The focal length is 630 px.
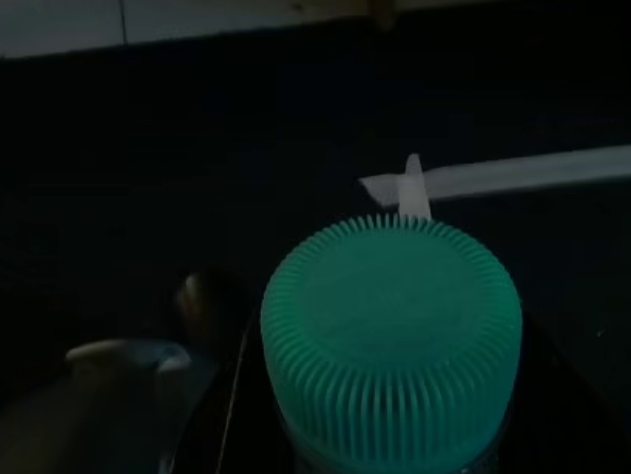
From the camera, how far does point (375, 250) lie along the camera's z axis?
7.8 cm

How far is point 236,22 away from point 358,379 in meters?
0.598

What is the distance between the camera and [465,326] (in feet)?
0.227

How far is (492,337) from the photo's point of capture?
2.71 inches

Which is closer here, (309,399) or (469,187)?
(309,399)

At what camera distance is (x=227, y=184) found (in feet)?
1.978

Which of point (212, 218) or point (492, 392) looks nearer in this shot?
point (492, 392)

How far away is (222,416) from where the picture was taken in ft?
0.250

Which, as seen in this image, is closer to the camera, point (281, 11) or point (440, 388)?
point (440, 388)

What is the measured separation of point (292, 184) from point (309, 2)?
0.183 m

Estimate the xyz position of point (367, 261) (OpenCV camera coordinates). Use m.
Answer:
(0.006, 0.003, 0.077)

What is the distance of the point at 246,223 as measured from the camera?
60.1 centimetres

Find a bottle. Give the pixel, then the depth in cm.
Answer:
(389, 372), 6.7 cm

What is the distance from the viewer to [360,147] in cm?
60.1

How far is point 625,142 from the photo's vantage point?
23.86 inches

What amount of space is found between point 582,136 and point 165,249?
418 millimetres

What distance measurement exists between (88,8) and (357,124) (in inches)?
11.66

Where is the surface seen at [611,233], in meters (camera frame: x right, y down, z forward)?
(0.285, -0.003, 0.601)
